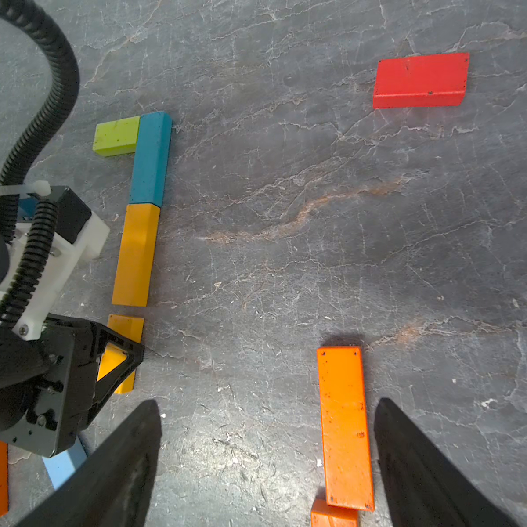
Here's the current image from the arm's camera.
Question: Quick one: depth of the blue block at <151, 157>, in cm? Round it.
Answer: About 29 cm.

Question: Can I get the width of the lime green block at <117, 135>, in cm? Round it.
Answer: About 3 cm.

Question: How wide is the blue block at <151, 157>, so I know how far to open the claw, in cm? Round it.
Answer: About 3 cm.

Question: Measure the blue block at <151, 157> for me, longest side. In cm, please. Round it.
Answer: About 9 cm.

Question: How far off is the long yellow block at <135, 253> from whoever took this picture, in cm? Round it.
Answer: About 28 cm.

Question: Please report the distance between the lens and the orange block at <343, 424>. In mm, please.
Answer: About 192 mm.

